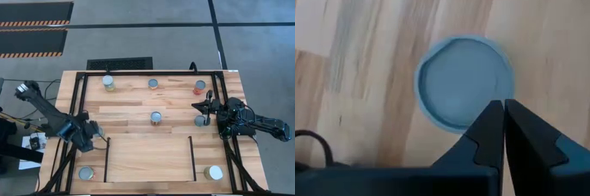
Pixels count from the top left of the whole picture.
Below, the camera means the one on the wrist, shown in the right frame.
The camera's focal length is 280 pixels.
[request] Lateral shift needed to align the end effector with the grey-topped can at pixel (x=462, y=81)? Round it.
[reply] 2 centimeters left, roughly.
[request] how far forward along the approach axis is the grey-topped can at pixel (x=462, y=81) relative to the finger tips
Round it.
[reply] Close to 8 centimeters.
